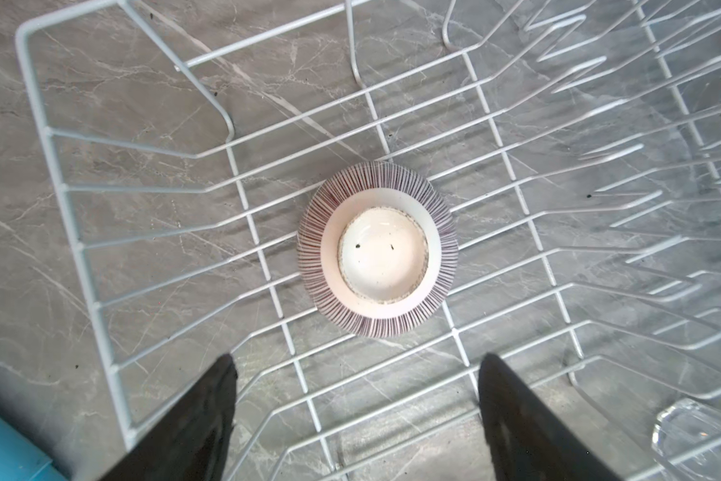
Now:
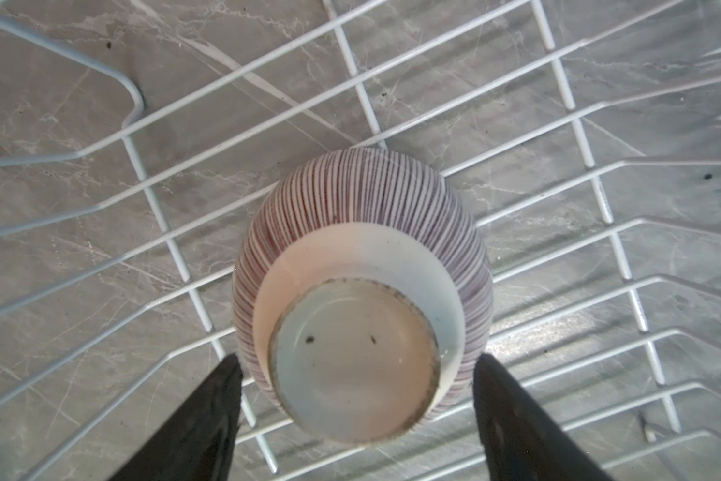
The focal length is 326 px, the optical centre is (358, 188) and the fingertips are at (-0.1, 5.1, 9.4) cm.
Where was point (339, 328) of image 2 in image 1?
[374, 242]
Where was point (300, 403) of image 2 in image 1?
[352, 278]
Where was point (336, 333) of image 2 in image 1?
[372, 244]
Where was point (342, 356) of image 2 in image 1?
[375, 257]
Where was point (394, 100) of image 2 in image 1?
[397, 139]
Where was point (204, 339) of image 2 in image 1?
[263, 286]
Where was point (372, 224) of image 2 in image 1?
[391, 189]
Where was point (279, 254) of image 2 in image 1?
[339, 204]
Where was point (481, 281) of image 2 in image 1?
[448, 226]
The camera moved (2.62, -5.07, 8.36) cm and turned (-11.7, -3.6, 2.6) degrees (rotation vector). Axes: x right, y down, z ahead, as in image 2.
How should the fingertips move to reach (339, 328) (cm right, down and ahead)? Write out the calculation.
In image 1: (374, 242)
Lens distortion: small
Corrected for the turn = (374, 242) rotated by (11.7, 3.6, -2.6) degrees = (395, 174)
Disparity in y = 174 - 328 = -154 px
Pixels from centre = 174 - 188 = -14 px
Depth = (focal length * move down - pixels from centre * move ahead) / disparity = (326 * (-5.07) - (-14) * 8.36) / (-154) = (-1652.82 - (-117.04)) / (-154) = -1535.78 / (-154) = 10.0 cm
Right of the camera ≈ -0.6 cm
Down from the camera ≈ 4.0 cm
Offset = (right, down, depth) - fingertips = (-0.6, 4.0, 10.0) - (-0.1, 5.1, 9.4) = (-0.5, -1.1, 0.6) cm
Between the fingers? maybe
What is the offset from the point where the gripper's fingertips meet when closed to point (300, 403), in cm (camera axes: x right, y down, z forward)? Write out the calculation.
In image 1: (352, 278)
Lens distortion: small
Corrected for the turn = (352, 278) rotated by (11.7, 3.6, -2.6) degrees = (375, 209)
Disparity in y = 209 - 403 = -194 px
Pixels from centre = 209 - 188 = 21 px
Depth = (focal length * move down - pixels from centre * move ahead) / disparity = (326 * (-5.07) - 21 * 8.36) / (-194) = (-1652.82 - 175.56) / (-194) = -1828.38 / (-194) = 9.4 cm
Right of the camera ≈ -1.7 cm
Down from the camera ≈ 5.8 cm
Offset = (right, down, depth) - fingertips = (-1.7, 5.8, 9.4) - (-0.1, 5.1, 9.4) = (-1.6, 0.7, 0.0) cm
Between the fingers? yes
